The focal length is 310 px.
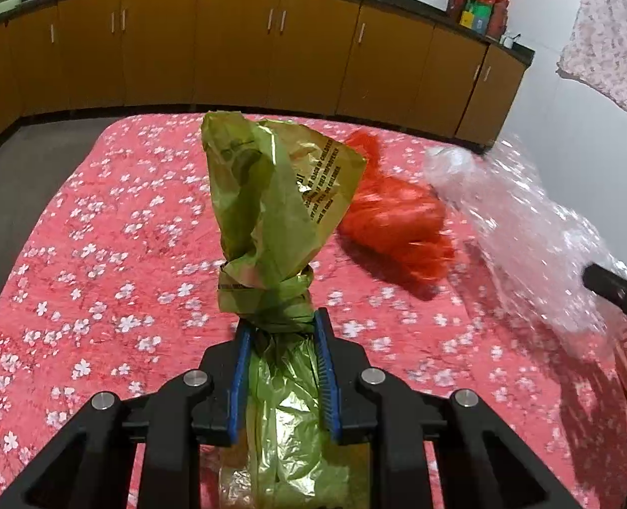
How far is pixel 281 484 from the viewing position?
71mm

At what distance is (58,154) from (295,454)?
1.603 meters

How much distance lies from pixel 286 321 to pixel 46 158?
1588mm

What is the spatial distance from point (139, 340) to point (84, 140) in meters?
1.520

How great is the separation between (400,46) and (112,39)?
143.5cm

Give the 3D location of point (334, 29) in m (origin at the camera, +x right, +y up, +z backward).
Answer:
(0.123, 1.054, -1.174)

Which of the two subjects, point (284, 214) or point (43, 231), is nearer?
point (284, 214)

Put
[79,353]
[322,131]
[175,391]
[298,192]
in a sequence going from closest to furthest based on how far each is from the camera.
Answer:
[175,391] < [298,192] < [79,353] < [322,131]

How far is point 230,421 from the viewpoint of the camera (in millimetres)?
63

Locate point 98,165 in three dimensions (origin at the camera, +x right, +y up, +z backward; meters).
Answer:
(-0.204, 0.084, -0.234)

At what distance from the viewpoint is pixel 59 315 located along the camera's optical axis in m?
0.133

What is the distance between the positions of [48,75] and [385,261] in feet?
6.143

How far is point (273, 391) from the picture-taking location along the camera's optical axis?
0.092 metres

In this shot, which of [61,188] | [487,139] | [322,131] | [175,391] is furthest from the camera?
[487,139]

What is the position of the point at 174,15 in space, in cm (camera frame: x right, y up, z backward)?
(-60.6, 108.4, -98.1)

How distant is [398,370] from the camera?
0.165 metres

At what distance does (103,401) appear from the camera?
2.27 inches

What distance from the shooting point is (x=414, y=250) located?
197 mm

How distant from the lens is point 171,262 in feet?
0.597

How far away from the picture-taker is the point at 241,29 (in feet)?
3.647

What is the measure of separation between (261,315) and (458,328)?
0.515ft

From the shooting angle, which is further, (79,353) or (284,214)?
(79,353)

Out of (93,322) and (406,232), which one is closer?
(93,322)
